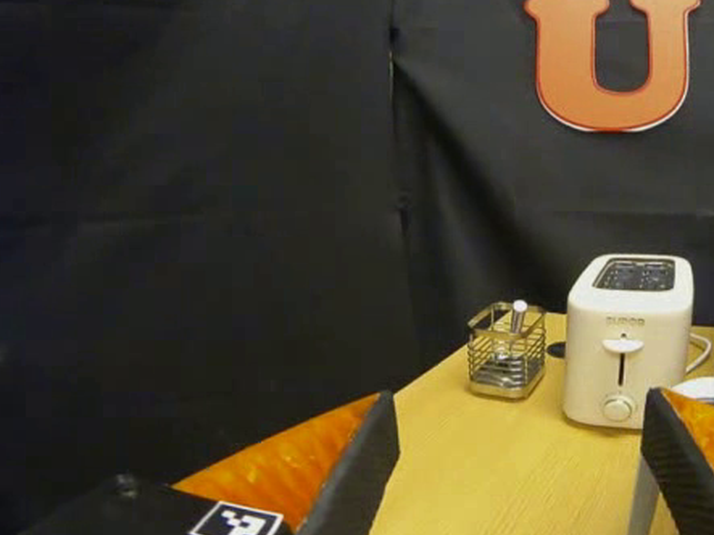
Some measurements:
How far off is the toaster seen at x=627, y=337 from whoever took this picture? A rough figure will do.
0.40 metres
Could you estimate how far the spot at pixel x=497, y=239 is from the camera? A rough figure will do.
0.89 metres
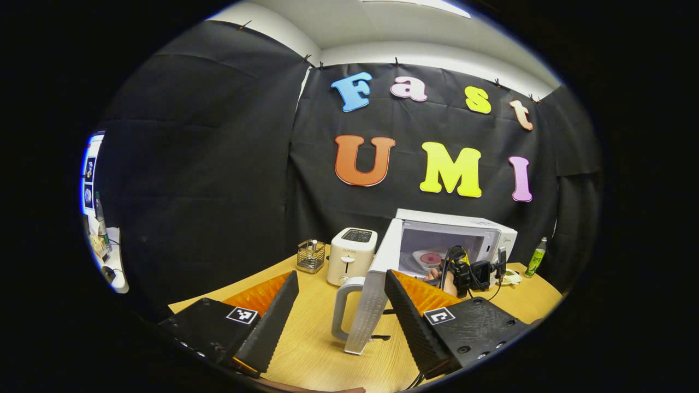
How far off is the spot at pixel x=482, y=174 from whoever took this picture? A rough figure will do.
0.70 metres
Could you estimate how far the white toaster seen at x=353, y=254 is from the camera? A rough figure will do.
0.43 metres
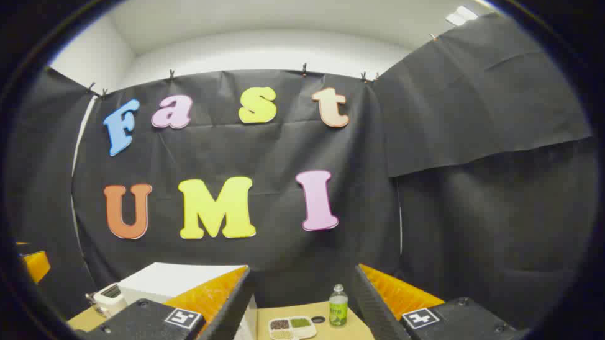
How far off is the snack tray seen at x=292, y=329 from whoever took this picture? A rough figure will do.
0.49 metres
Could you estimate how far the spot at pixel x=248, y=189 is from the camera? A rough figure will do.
0.89 metres
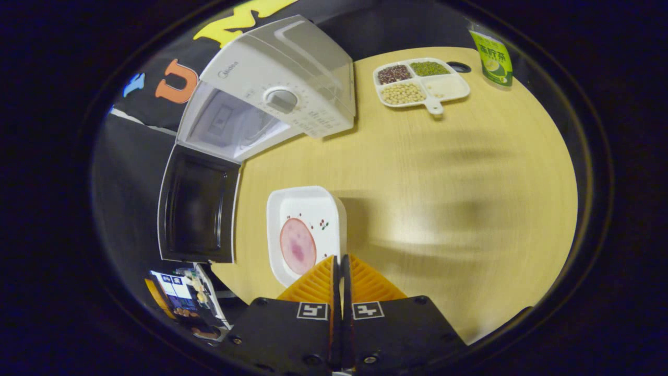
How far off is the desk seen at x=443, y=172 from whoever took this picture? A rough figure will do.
0.16 metres
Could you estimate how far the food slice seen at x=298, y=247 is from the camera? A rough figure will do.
0.20 metres
